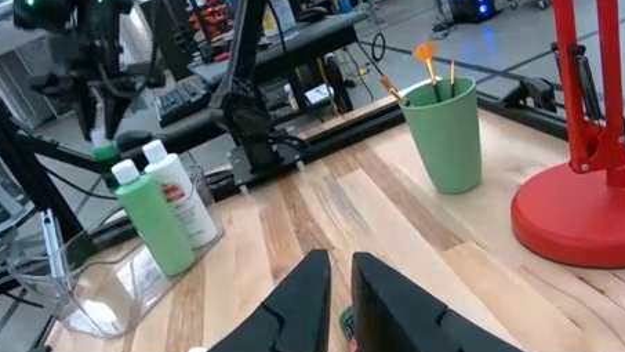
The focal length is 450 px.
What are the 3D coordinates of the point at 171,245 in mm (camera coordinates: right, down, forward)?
(-190, 93, 596)

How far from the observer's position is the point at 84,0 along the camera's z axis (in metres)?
0.614

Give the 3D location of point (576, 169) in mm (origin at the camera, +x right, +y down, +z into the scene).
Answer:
(235, -6, 403)

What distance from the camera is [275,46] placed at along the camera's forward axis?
1.218m

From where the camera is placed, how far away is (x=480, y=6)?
4.552m

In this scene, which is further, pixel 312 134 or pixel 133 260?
pixel 312 134

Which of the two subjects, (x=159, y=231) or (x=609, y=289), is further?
(x=159, y=231)

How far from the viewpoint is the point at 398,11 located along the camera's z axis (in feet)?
17.884

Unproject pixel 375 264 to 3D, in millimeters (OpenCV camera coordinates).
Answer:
(13, 19, 95)

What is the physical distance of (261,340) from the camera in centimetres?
6.3

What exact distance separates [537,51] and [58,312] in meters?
3.566

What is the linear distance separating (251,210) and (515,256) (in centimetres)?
41.1

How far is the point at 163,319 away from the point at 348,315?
0.244 meters

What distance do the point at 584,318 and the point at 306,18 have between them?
1.228 meters

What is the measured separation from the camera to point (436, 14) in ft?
17.137

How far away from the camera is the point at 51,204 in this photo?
747mm

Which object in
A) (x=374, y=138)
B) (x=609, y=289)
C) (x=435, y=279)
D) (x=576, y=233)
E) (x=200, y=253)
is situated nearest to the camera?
(x=609, y=289)

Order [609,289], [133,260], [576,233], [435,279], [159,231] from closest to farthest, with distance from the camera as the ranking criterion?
[609,289]
[576,233]
[435,279]
[159,231]
[133,260]

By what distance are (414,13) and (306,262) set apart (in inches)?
225.12

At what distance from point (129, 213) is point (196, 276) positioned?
0.400 ft

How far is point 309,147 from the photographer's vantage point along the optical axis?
82.8 cm

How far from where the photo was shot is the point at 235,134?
776 millimetres

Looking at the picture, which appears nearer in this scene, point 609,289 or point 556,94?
point 609,289
